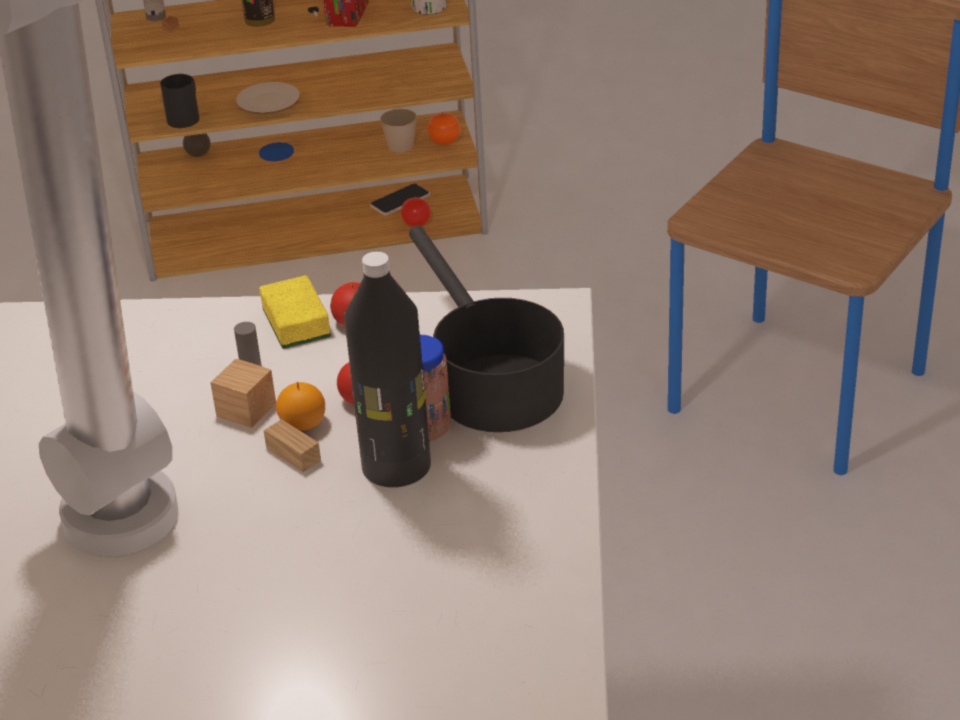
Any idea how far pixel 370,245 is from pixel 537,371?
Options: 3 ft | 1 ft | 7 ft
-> 7 ft
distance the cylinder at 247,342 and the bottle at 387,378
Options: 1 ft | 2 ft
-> 1 ft
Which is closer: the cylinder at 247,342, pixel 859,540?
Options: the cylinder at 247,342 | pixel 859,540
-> the cylinder at 247,342
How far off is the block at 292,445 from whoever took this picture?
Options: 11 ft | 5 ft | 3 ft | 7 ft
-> 7 ft
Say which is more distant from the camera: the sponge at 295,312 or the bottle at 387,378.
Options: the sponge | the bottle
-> the sponge
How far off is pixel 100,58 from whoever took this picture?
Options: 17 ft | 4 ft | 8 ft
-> 17 ft
